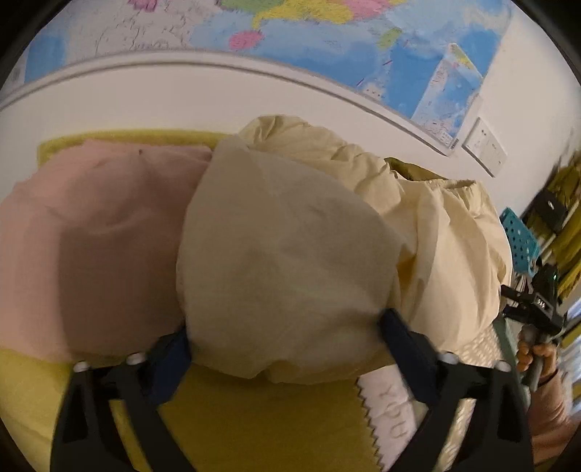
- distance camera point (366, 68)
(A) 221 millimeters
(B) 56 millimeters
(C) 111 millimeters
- A
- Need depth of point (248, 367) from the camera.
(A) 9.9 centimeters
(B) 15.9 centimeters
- A
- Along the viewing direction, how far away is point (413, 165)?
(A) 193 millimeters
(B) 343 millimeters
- B
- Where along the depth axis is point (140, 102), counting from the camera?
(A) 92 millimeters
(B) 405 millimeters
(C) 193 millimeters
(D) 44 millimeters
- C
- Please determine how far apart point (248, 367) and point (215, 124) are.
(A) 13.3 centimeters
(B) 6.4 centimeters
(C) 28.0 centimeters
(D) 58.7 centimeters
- C
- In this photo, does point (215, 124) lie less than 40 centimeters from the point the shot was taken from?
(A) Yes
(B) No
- A
